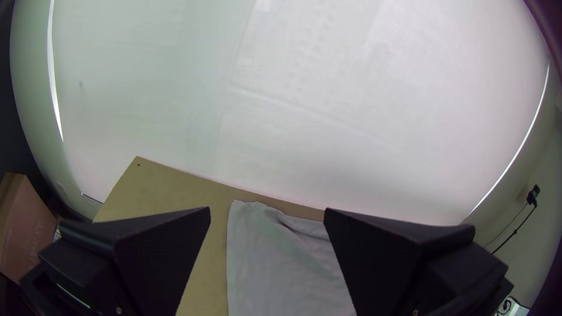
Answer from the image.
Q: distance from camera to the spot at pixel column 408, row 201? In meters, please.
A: 0.553
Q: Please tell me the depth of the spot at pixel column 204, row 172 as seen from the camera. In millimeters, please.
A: 499
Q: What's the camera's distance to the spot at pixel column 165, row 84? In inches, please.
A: 14.2
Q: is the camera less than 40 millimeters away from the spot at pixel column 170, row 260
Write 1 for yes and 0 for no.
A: 0
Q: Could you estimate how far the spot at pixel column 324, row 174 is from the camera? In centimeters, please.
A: 49.0
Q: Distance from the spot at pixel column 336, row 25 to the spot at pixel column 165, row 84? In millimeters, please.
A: 351
